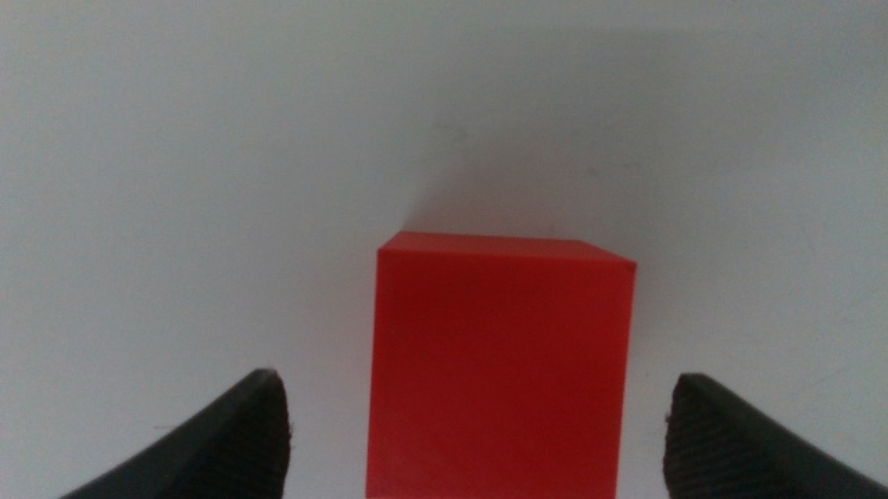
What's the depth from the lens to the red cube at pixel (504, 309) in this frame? around 12.6 cm
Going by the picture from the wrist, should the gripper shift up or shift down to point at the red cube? up
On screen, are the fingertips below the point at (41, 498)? no
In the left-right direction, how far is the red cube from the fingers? 0.5 cm to the right
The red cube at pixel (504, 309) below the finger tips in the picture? no
